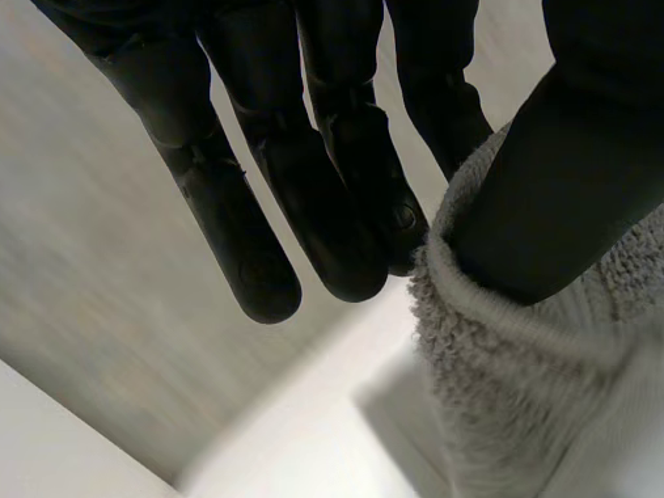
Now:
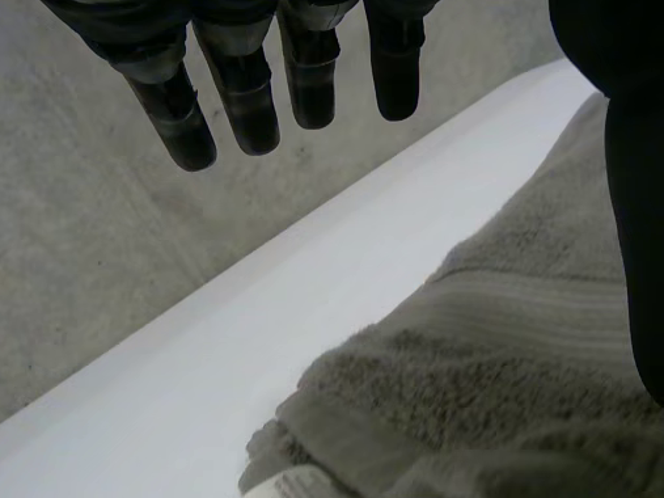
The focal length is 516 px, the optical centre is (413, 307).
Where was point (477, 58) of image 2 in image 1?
out of view
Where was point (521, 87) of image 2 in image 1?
out of view
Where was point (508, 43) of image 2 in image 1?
out of view
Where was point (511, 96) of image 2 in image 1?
out of view
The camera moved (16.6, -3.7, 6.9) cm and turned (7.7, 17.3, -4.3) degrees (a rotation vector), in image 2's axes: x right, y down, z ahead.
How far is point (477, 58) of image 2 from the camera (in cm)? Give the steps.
In image 1: out of view, so can't triangulate
Depth by eye: about 87.0 cm
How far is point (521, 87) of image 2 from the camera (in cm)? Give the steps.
In image 1: out of view, so can't triangulate
Depth by eye: about 79.0 cm
